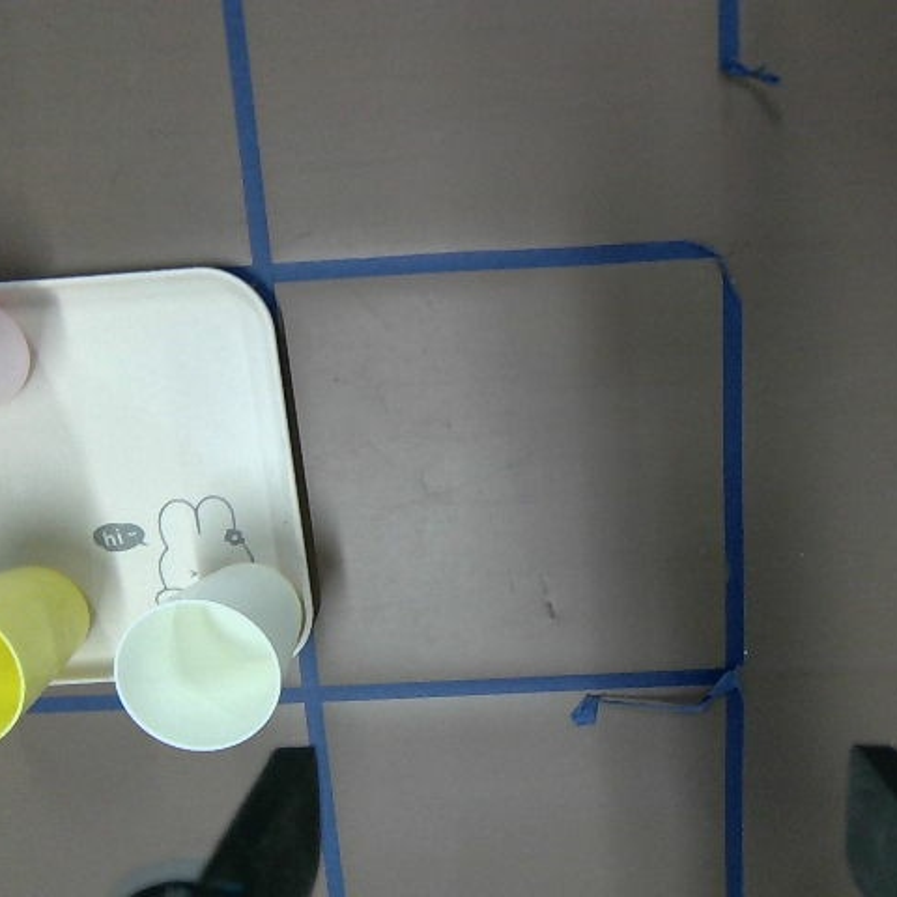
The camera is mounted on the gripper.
Q: Please say distance from gripper finger tip until the white cup at x=202, y=658. Reply in plain English.
A: I estimate 370 mm.
Q: Determine whether the yellow cup at x=2, y=634 is positioned to the right of the gripper in the frame. Reply YES or NO.
A: NO
Q: What's the z-distance of the yellow cup at x=2, y=634 from the camera? Reply in plain English.
A: Somewhere near 396 mm.
